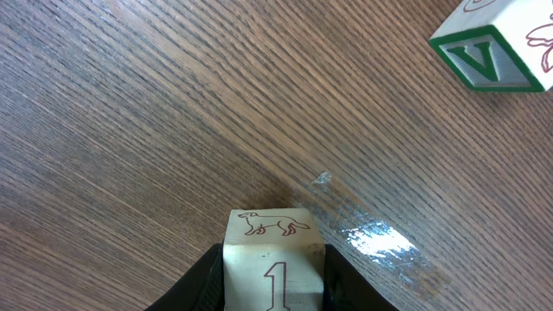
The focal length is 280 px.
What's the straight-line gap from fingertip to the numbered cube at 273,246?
Estimated at 14 mm.
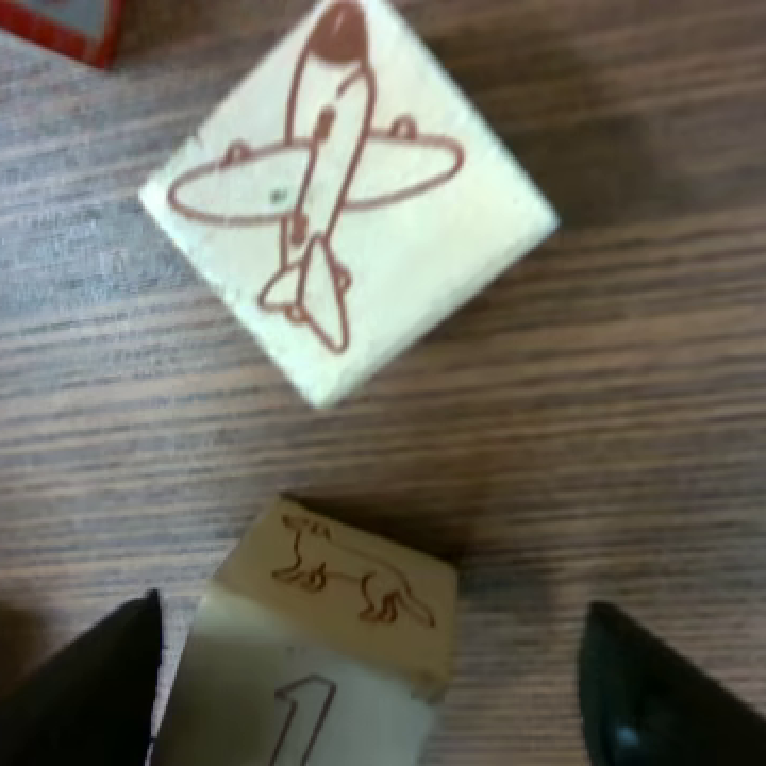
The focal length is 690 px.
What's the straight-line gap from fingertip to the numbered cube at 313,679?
Estimated at 19 mm.
